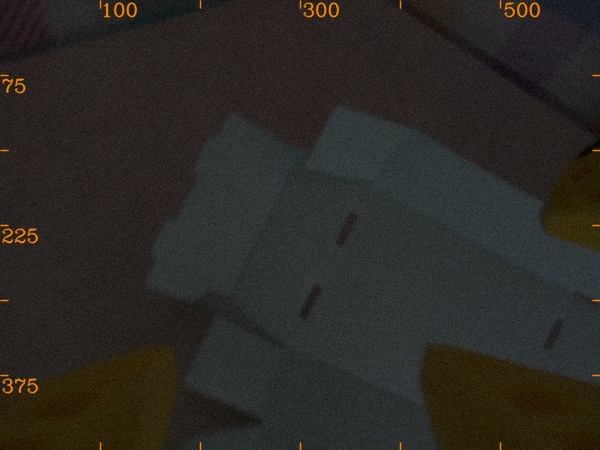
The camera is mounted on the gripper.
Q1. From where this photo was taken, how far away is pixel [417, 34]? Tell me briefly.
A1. Roughly 54.0 cm from the viewpoint.

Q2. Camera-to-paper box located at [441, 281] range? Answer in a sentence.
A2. It's about 21.3 cm away.

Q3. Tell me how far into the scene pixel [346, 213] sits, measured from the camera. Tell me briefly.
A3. Around 20.2 cm.

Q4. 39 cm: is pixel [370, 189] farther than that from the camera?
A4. No.

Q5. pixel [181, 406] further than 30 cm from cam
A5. No.

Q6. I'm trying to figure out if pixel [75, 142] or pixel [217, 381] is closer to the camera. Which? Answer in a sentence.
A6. I'd say pixel [217, 381].

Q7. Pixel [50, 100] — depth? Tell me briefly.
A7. Approximately 30.6 cm.

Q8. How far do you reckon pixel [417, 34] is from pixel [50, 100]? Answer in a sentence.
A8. It comes to 48.6 cm.

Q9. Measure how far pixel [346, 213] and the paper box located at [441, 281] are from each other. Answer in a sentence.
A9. I'd say 7.0 cm.

